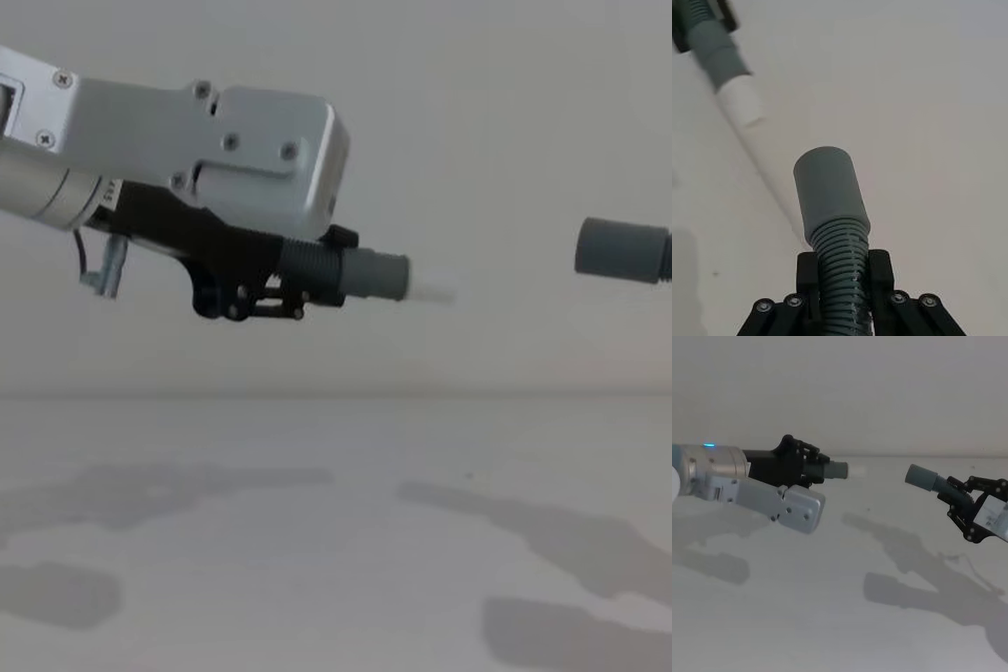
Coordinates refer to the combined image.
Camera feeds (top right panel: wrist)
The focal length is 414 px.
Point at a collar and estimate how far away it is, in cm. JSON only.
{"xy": [825, 186], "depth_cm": 17.5}
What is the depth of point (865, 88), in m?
0.45
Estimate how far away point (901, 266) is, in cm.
46.5
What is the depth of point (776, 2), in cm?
47.2
